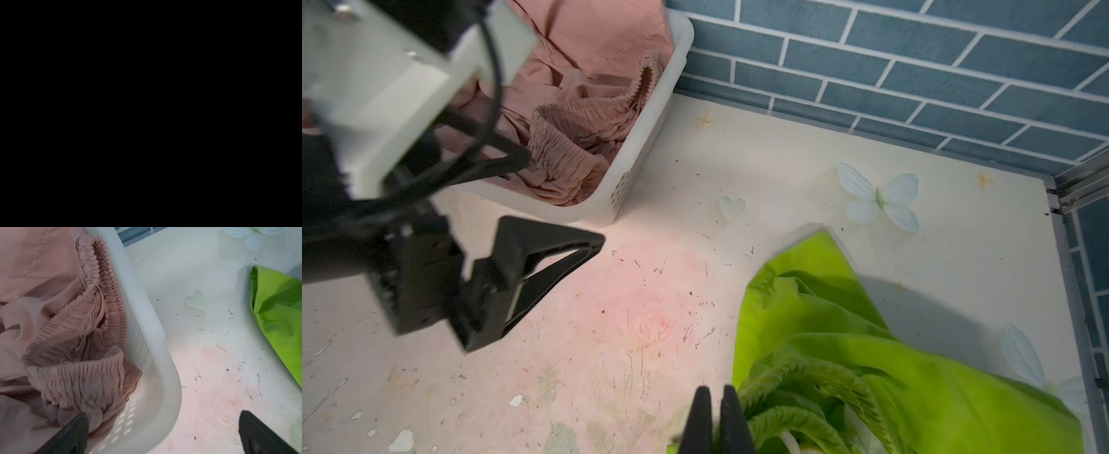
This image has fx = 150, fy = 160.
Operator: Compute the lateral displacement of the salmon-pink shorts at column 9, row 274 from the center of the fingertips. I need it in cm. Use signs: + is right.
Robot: -19.2
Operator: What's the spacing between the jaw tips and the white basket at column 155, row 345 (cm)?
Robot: 5.1
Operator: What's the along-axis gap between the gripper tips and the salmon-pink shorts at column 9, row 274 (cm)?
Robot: 14.5
